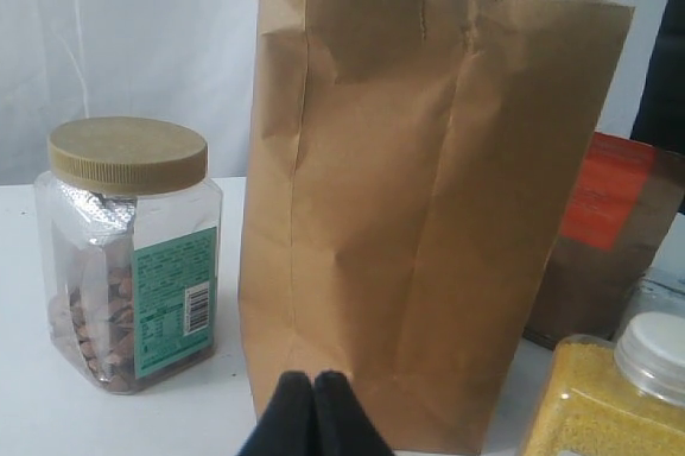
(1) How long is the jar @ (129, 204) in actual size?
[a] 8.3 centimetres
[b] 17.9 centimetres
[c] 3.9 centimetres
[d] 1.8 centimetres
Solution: b
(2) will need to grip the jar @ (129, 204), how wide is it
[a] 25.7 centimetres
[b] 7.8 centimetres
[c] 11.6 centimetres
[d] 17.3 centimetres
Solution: c
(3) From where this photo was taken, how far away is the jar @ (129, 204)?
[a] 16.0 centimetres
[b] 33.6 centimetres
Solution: b
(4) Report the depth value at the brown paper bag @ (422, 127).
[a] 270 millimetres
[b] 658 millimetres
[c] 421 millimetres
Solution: a
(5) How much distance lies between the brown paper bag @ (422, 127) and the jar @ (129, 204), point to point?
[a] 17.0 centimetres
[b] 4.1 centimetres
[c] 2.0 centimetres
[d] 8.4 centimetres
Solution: a
